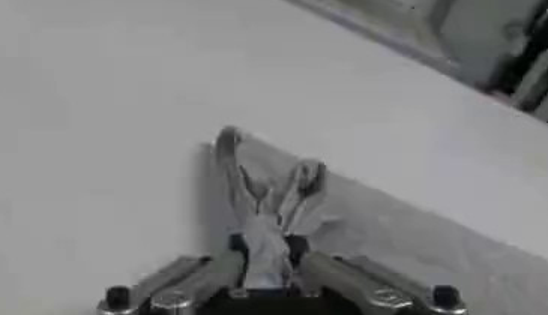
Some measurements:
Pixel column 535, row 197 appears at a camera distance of 43.2 cm.
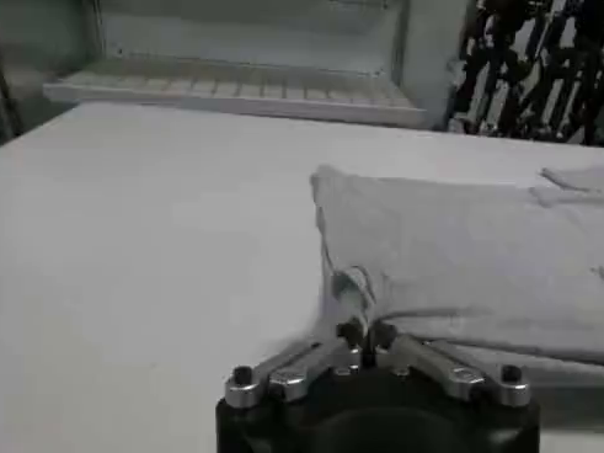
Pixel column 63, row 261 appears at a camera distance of 33.9 cm.
